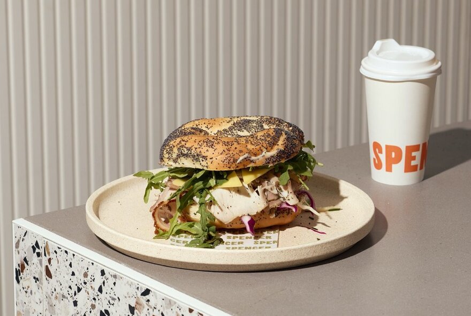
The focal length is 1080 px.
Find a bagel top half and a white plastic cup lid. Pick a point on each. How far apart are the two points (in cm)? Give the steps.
Bagel top half: at (232, 143), depth ≈ 91.5 cm
White plastic cup lid: at (399, 62), depth ≈ 109.0 cm
Difference in the image plane ≈ 18.8 cm
Depth difference = 109.0 - 91.5 = 17.5 cm
Distance = √(difference in the image plane² + depth difference²) = √(18.8² + 17.5²) = 25.7 cm
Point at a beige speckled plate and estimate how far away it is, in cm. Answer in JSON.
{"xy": [294, 241], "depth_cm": 93.1}
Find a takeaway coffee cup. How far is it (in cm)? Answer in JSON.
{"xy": [399, 110], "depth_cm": 110.6}
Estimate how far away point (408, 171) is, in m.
1.130
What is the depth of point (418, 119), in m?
1.109
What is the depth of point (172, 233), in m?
0.923
